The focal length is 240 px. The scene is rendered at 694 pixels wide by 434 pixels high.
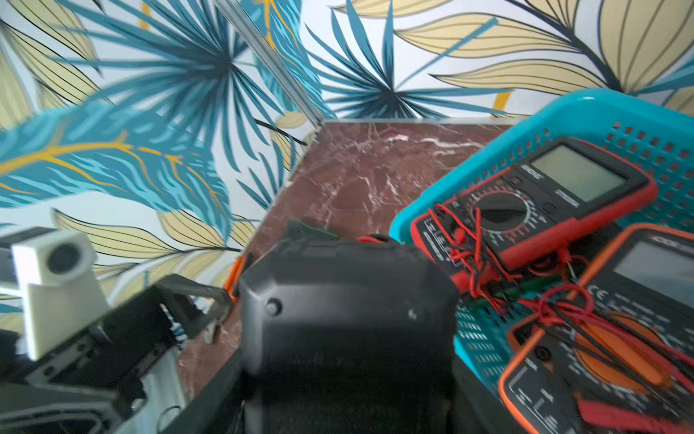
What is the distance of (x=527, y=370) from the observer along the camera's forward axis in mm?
186

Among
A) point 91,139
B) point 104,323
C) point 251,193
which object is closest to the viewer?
point 104,323

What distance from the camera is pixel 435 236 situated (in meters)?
0.253

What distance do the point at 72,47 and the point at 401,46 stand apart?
1.897 ft

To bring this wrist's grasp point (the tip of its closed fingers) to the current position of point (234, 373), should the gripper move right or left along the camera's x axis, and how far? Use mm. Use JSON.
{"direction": "left", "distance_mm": 33}

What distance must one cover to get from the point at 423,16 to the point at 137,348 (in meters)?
0.525

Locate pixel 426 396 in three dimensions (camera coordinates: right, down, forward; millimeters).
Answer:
(25, 49, 70)

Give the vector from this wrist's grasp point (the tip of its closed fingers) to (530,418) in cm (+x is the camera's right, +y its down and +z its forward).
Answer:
(13.5, 8.6, 7.9)

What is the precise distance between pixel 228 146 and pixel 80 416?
58.9 cm

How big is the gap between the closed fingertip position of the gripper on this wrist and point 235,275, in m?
0.574

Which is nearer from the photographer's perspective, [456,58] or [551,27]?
[551,27]

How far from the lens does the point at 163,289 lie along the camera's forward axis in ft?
0.786

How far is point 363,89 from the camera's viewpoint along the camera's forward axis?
1.882 feet

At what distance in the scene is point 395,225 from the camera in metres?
0.311

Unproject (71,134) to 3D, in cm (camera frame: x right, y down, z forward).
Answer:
(-49.9, -13.6, 44.9)

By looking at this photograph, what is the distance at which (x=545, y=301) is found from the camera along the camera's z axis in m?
0.206

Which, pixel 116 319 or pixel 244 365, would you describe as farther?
pixel 116 319

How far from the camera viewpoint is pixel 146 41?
489mm

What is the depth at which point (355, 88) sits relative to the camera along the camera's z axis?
0.586 metres

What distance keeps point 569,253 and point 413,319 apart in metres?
0.252

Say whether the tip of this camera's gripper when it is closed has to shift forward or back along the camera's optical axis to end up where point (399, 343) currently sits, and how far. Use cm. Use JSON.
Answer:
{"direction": "back", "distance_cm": 2.8}

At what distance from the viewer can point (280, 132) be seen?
735mm

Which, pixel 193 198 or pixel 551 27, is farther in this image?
pixel 193 198

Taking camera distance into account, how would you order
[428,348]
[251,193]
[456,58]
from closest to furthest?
1. [428,348]
2. [456,58]
3. [251,193]

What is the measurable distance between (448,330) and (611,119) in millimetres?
323

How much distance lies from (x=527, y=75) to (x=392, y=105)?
0.261 metres

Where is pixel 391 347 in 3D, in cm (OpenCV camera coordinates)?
(1.4, 3.4, 6.7)
